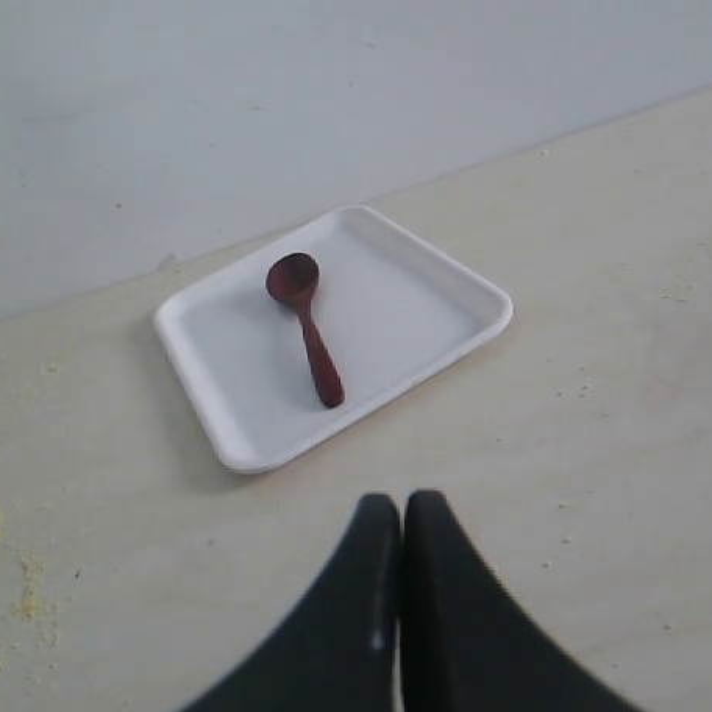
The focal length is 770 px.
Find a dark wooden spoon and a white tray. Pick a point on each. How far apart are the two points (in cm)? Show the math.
Dark wooden spoon: at (292, 277), depth ≈ 57.8 cm
White tray: at (400, 311), depth ≈ 51.9 cm
Difference in the image plane ≈ 8.6 cm
Depth difference = 57.8 − 51.9 = 5.9 cm
Distance = √(difference in the image plane² + depth difference²) = √(8.6² + 5.9²) = 10.4 cm
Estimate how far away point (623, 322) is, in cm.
44.1
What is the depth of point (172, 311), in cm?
61.0
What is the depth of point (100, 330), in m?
0.638
